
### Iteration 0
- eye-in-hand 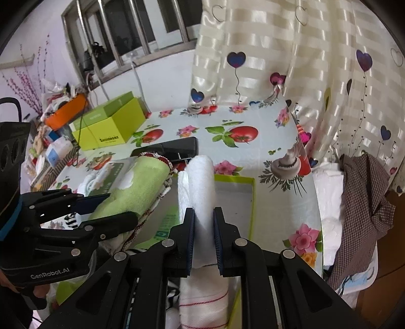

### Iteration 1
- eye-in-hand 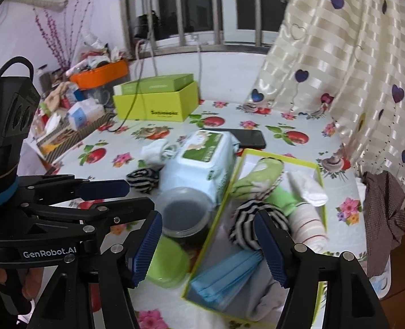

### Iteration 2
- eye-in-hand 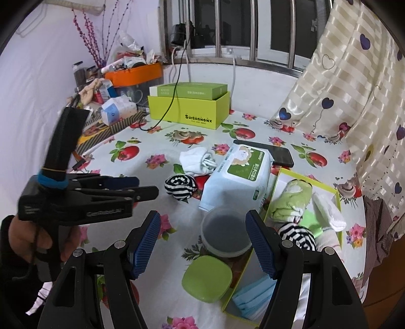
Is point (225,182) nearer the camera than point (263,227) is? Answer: No
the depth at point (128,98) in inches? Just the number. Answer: 23.5
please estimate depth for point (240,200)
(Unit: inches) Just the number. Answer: 8.6
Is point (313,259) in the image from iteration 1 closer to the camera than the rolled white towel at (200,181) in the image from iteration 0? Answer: Yes
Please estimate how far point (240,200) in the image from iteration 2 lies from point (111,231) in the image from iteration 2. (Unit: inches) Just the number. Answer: 9.0
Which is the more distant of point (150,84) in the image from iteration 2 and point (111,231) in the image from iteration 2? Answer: point (150,84) in the image from iteration 2
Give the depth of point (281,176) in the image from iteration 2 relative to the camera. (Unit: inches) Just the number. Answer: 11.8
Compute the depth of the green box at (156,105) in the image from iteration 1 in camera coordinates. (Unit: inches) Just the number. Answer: 19.9
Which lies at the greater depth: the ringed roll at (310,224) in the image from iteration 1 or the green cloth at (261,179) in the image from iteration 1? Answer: green cloth
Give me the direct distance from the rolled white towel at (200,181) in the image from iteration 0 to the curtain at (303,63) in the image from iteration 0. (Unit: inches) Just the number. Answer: 15.0
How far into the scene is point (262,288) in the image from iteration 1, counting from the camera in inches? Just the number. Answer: 5.4
